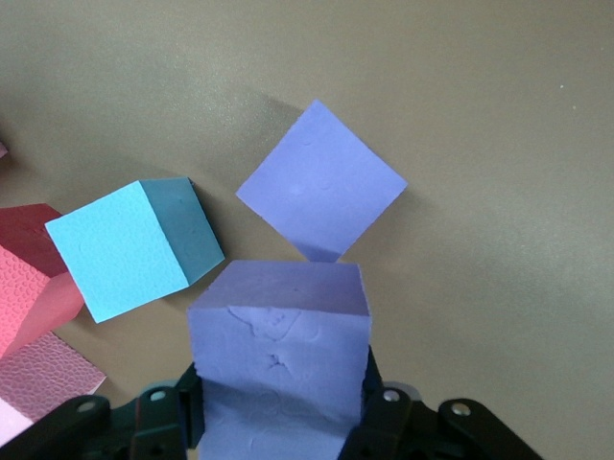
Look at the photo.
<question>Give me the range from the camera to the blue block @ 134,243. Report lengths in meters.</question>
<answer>0.191</answer>
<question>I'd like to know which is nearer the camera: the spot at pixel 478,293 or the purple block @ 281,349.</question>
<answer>purple block @ 281,349</answer>
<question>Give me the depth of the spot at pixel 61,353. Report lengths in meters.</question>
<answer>0.262</answer>
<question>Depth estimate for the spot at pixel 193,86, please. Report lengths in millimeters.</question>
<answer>233</answer>
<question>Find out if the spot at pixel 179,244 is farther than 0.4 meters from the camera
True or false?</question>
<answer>false</answer>
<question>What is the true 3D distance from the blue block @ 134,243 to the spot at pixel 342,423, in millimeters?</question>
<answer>134</answer>
